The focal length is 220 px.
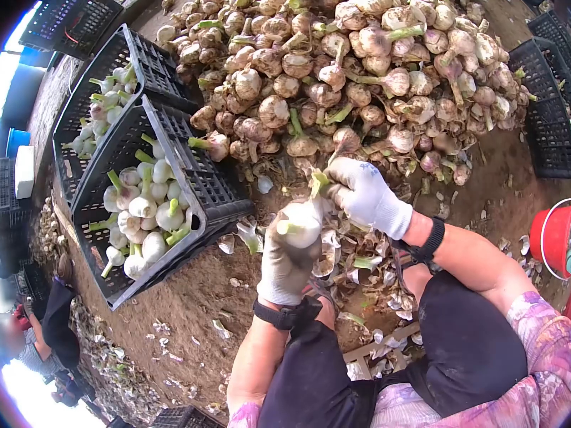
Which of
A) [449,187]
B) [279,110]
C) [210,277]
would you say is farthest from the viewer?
[210,277]

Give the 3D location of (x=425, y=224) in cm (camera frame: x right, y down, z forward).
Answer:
(17.3, 1.4, 23.3)

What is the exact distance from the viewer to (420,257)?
252 mm

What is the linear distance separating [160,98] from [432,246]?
1.743 ft

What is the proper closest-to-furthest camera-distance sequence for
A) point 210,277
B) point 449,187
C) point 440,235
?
1. point 440,235
2. point 449,187
3. point 210,277

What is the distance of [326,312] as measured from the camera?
417mm

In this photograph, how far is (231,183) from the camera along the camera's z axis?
1.608 ft

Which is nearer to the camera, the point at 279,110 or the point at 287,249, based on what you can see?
the point at 287,249

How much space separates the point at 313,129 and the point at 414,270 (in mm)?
352

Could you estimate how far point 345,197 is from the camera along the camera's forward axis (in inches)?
10.37

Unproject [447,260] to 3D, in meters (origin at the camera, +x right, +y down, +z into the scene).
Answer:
(0.211, 0.063, 0.226)

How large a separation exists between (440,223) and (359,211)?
0.381ft

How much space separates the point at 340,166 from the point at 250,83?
0.224 meters

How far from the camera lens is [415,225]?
23.7 cm

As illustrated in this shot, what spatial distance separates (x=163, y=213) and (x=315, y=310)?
35.1 cm

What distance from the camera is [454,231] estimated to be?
0.222 meters

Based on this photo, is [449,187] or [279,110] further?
[449,187]

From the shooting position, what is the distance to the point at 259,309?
293 mm

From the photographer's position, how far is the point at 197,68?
17.40 inches

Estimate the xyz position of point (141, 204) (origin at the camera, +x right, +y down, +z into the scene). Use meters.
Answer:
(-0.294, -0.018, 0.378)

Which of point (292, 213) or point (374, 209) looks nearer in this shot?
point (374, 209)

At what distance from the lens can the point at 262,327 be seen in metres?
0.283

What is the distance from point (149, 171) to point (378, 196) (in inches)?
17.16
